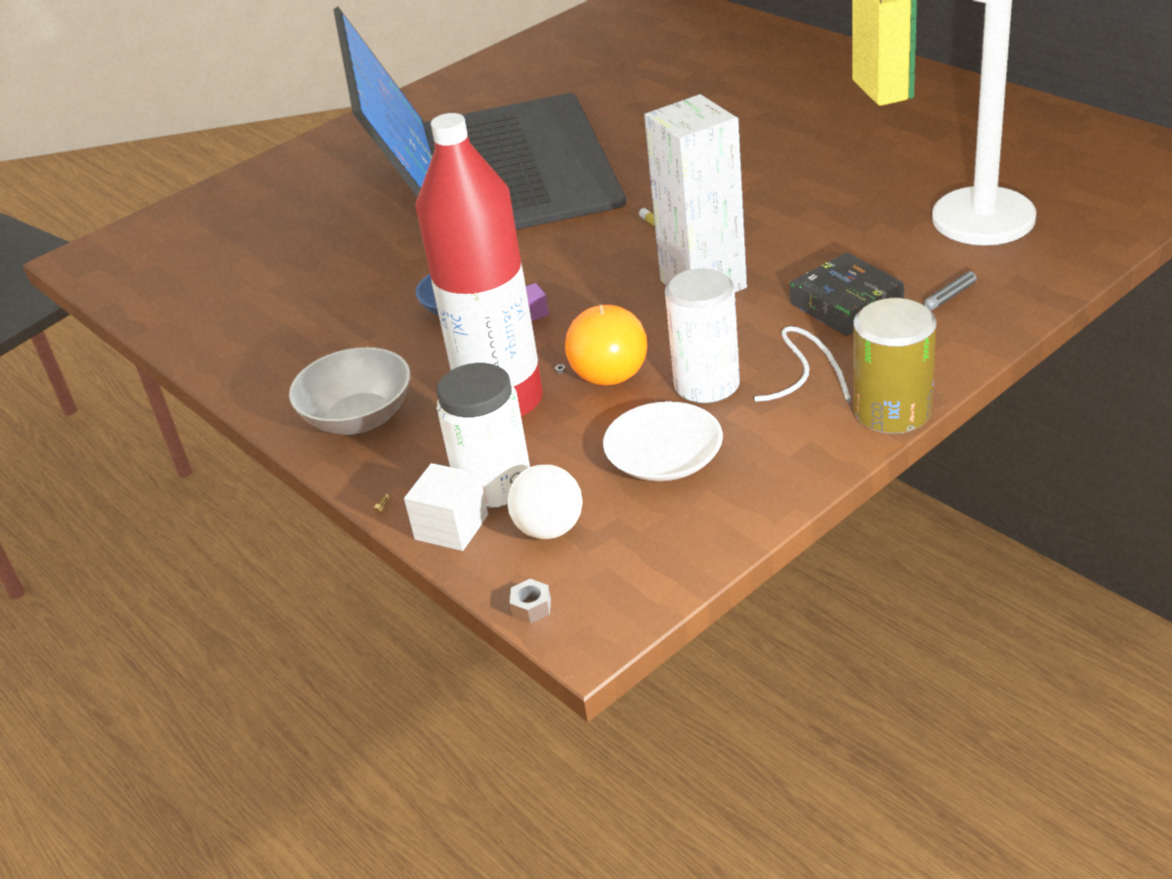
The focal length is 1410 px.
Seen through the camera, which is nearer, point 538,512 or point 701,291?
point 538,512

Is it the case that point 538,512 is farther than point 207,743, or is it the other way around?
point 207,743

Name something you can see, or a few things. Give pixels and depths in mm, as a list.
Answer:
- box (842, 291): 1482 mm
- bowl (662, 440): 1365 mm

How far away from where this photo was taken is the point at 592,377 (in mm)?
1421

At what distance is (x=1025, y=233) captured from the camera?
5.164 ft

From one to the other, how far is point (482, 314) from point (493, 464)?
153 mm

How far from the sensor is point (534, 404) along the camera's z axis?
1.44m

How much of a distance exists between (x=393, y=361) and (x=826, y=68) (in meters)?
0.85

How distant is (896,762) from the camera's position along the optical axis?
199.9 centimetres

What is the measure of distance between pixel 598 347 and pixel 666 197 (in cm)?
20.3

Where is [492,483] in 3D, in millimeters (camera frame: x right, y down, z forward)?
(-86, 41, 1298)

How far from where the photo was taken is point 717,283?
4.438 ft

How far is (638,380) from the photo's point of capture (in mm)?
1452

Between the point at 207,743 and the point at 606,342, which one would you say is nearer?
the point at 606,342

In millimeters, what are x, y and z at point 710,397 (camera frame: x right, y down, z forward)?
(123, -41, 1400)

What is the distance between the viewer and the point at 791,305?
1525mm

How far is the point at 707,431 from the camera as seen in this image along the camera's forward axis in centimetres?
135.3

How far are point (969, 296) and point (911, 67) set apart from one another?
0.25 metres
